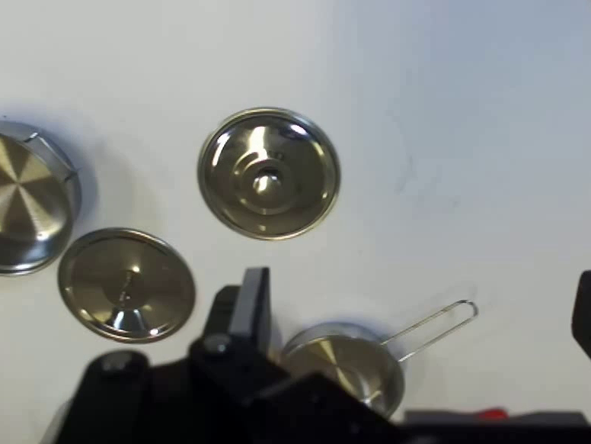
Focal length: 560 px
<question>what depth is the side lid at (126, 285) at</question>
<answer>It's roughly 40.5 centimetres from the lens.</answer>
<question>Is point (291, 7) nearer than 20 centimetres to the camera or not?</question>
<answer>No</answer>
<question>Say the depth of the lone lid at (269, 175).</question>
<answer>It's roughly 35.9 centimetres from the lens.</answer>
